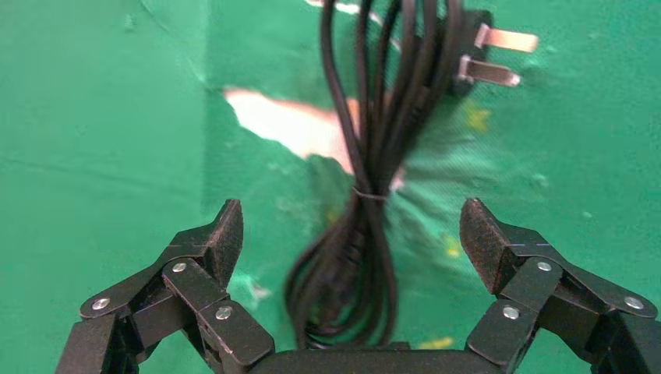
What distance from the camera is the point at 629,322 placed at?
0.273 feet

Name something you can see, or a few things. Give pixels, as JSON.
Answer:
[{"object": "power cord", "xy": [366, 178]}]

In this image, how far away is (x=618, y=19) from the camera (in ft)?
0.524

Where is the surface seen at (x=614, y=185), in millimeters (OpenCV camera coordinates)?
(146, -3, 173)

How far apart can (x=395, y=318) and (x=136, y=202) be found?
0.184 metres

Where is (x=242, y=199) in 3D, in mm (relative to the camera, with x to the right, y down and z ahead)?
(-56, 5, 212)

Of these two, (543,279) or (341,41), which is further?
(341,41)

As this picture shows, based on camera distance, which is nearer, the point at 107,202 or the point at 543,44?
the point at 543,44

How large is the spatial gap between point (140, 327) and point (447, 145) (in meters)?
0.160

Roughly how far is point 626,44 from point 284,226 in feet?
0.654

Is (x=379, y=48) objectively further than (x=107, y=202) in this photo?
No

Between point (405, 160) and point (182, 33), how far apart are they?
15.1cm

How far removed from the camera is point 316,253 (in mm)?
200

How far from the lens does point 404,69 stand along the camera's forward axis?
0.164 metres

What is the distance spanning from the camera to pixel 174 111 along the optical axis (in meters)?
0.209

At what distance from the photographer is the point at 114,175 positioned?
22.6 centimetres

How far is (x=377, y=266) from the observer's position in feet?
0.622

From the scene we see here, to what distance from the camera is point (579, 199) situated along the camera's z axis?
0.177 meters
